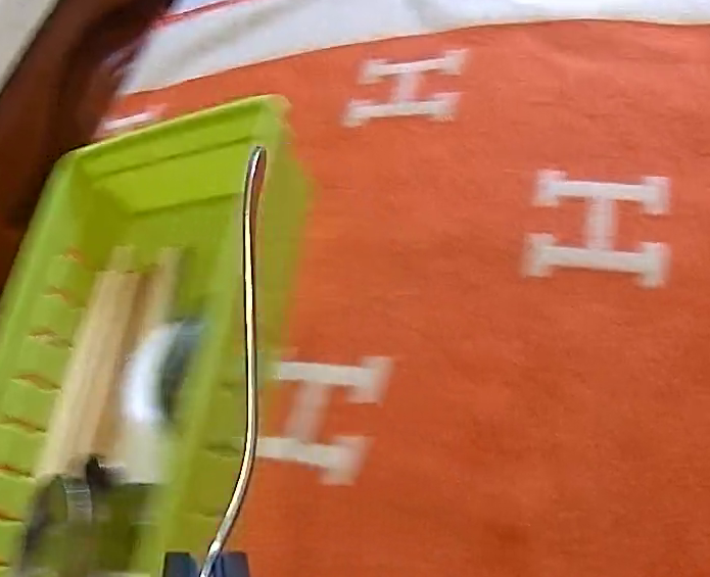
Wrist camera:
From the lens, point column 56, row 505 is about 0.197 m away.
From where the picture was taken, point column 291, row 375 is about 0.219 m away.
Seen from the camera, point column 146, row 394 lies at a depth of 0.212 m.
